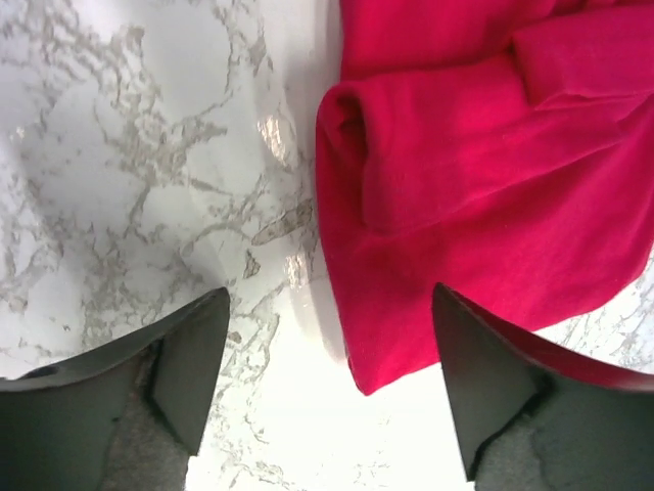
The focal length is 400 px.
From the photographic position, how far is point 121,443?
7.3 cm

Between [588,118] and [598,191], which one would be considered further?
[598,191]

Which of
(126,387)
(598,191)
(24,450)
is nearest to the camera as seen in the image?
(24,450)

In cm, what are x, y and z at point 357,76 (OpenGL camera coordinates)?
(0.8, 5.7, -13.3)

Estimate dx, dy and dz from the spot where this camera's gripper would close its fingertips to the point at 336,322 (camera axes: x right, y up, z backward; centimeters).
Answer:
(0.3, -1.6, -3.2)

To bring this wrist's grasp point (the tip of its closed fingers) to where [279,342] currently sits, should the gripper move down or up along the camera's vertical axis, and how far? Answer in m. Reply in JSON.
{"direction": "down", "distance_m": 0.022}

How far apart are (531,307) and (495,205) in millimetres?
60

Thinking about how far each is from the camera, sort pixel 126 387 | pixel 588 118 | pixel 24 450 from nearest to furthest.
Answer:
pixel 24 450 < pixel 126 387 < pixel 588 118

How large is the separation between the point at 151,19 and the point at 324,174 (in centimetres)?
6.7

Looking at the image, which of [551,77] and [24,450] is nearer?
[24,450]

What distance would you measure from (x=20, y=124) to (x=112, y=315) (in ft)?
0.21

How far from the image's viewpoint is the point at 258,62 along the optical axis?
0.13 m

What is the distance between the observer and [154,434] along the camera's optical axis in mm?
87

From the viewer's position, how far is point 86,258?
127 mm

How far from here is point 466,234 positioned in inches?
6.32

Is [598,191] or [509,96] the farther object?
[598,191]

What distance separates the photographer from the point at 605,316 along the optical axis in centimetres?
29.0

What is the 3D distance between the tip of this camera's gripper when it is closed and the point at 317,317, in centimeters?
3.0

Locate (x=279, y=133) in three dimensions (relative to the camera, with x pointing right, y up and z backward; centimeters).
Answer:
(-1.8, 3.9, -13.9)

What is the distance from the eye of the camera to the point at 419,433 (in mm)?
243

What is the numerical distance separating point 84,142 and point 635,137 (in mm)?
226

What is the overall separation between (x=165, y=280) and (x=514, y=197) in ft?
0.47

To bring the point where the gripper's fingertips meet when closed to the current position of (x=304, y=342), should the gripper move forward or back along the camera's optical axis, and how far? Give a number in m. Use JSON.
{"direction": "forward", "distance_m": 0.028}

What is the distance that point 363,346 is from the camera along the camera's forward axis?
164 mm

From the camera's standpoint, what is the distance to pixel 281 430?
0.632ft

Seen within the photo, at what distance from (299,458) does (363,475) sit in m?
0.05

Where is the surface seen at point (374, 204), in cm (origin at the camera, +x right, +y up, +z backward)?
(1.3, 1.4, -12.9)
